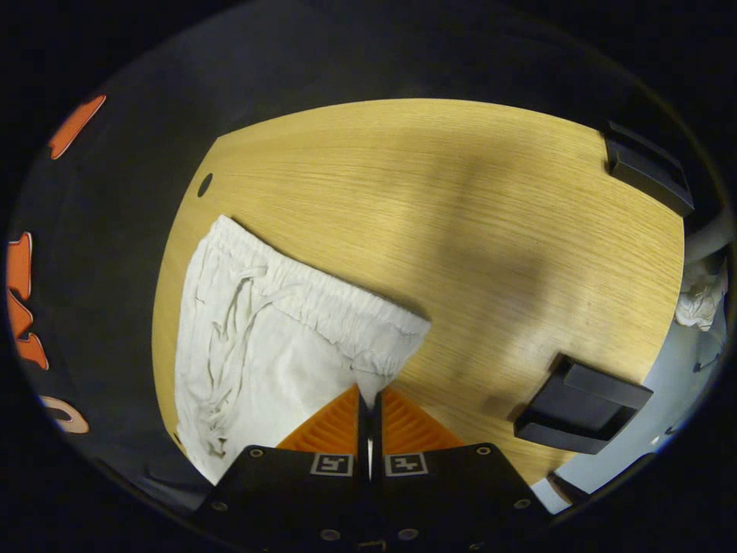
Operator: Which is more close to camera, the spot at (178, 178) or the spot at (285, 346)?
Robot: The spot at (285, 346).
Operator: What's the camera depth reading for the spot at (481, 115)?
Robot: 0.138 m.
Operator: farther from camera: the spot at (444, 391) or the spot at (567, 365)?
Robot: The spot at (444, 391).
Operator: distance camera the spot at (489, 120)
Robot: 0.135 m.
